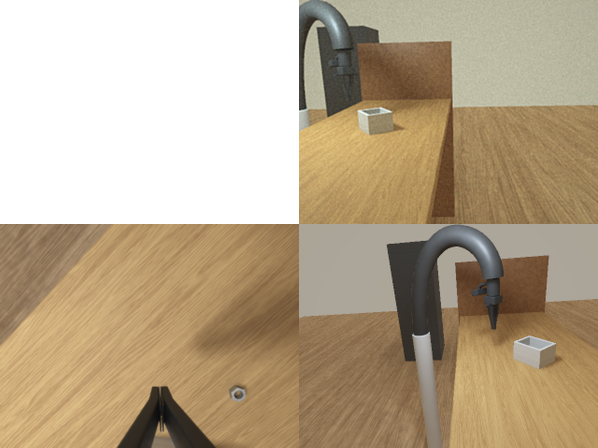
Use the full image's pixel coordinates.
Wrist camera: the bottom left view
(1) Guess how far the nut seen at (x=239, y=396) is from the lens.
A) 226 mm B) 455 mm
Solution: A) 226 mm
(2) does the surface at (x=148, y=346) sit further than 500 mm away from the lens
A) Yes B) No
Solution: B) No
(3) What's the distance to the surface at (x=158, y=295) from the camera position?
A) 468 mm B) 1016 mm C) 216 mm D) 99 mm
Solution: C) 216 mm
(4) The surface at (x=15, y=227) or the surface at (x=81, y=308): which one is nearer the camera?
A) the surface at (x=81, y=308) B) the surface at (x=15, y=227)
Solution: A) the surface at (x=81, y=308)
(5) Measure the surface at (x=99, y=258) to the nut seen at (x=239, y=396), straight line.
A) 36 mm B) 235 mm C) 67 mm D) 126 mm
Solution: B) 235 mm
